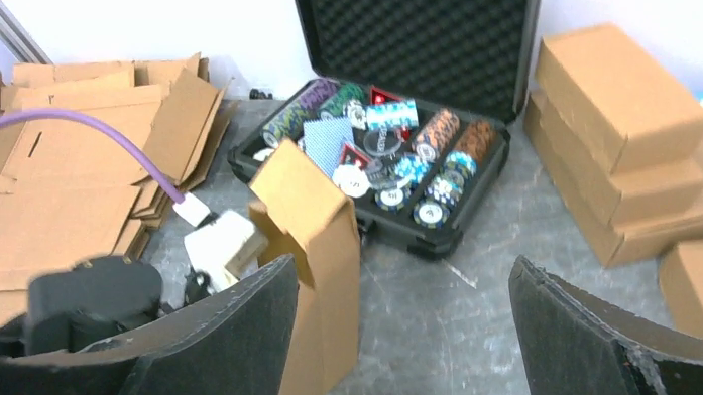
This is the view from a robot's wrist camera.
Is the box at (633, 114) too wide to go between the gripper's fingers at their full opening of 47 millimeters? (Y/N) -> Y.
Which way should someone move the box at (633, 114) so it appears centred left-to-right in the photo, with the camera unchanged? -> Left.
